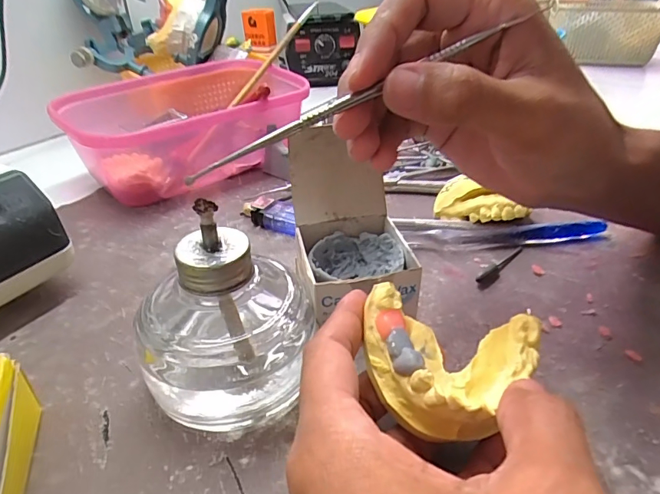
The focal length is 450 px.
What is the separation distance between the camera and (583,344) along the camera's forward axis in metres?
0.222

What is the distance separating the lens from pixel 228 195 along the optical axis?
1.178 feet

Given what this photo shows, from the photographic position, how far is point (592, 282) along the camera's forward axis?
0.861 feet

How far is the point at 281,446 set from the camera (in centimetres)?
17.9

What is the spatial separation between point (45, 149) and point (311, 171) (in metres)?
0.369

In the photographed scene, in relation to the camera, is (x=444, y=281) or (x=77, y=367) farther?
(x=444, y=281)

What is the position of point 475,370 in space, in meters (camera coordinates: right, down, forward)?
(0.053, 0.045, 0.166)

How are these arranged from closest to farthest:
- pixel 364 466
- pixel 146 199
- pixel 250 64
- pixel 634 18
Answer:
pixel 364 466, pixel 146 199, pixel 250 64, pixel 634 18

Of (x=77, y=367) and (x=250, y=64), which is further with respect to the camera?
(x=250, y=64)

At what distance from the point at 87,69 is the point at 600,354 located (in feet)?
1.580

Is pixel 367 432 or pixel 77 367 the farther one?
pixel 77 367

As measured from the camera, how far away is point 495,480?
98 mm

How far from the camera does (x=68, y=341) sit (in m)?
0.229

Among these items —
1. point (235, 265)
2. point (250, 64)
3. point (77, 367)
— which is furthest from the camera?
point (250, 64)

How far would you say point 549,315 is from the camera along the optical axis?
239mm

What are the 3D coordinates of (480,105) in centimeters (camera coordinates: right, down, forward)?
(5.2, -4.9, 15.8)

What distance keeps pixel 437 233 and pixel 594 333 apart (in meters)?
0.104

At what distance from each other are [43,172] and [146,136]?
23.0 centimetres

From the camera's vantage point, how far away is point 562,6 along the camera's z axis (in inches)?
28.45

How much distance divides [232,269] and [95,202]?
23.7cm

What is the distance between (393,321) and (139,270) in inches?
7.17

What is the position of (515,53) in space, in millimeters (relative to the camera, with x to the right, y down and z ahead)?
(72, -76, 177)

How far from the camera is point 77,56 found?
0.427m
